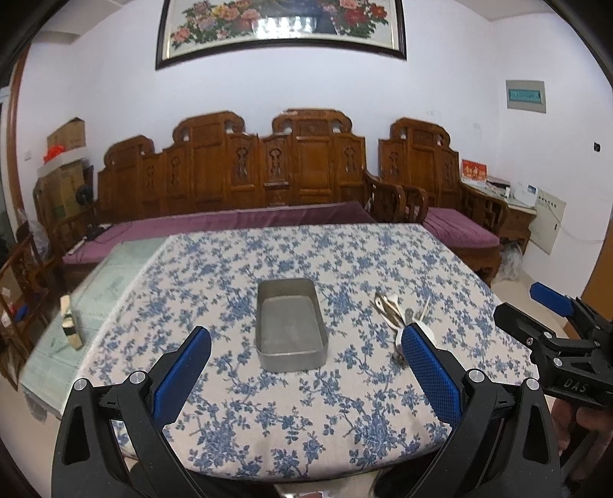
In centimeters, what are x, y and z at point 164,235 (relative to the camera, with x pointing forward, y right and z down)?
(116.1, -80.5, -14.6)

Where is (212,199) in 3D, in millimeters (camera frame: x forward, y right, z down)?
(1448, -620, -406)

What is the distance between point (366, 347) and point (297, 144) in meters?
1.352

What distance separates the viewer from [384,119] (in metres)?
1.371

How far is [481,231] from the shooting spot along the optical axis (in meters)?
1.150

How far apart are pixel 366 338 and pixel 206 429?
1.107 feet

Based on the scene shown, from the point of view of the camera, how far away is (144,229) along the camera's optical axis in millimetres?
1257

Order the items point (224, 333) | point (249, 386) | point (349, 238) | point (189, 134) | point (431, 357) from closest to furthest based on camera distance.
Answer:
point (431, 357)
point (249, 386)
point (224, 333)
point (349, 238)
point (189, 134)

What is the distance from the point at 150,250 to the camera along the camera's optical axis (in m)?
0.764

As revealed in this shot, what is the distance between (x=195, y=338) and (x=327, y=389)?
1.026 feet

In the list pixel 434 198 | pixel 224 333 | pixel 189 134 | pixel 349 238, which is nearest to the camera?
pixel 224 333

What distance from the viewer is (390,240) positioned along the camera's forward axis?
2.655 feet

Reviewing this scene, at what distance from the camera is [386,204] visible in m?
1.146

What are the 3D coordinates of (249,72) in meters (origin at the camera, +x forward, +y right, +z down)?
(1.160, -0.374, -1.250)

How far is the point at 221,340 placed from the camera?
431 mm

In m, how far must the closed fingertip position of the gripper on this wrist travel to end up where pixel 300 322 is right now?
0.360

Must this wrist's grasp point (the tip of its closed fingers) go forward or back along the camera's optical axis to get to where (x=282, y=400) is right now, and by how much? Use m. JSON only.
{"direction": "forward", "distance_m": 0.197}

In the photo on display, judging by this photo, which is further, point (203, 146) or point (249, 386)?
point (203, 146)

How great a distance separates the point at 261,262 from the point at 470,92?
2116mm

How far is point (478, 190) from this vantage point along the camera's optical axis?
1.332m

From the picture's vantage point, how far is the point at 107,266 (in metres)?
0.666

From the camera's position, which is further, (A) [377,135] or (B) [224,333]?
(A) [377,135]

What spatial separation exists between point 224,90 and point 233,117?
0.735 ft

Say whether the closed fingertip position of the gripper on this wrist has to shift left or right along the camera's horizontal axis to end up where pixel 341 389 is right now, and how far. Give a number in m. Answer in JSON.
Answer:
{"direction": "right", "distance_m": 0.058}

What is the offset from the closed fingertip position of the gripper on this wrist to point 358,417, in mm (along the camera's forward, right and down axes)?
(166, 80, 205)

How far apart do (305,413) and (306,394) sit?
0.036 m

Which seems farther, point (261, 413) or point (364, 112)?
point (364, 112)
